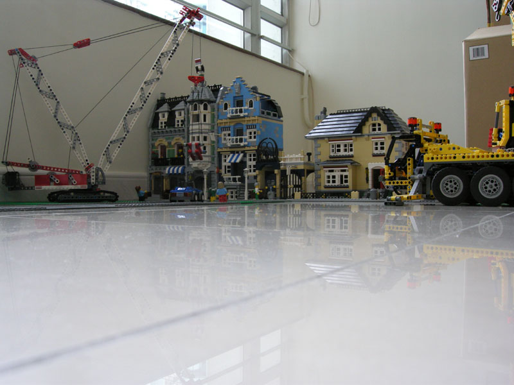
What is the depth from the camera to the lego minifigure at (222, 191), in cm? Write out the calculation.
Edges: (221, 181), (221, 202)
Actual size parallel to the image plane ≈ 4.1 cm
Apparent size = 202 - 181 = 21 px
Focal length ≈ 530 px
Distance = focal length · actual size / apparent size = 530 · 4.1 / 21 = 103.5 cm
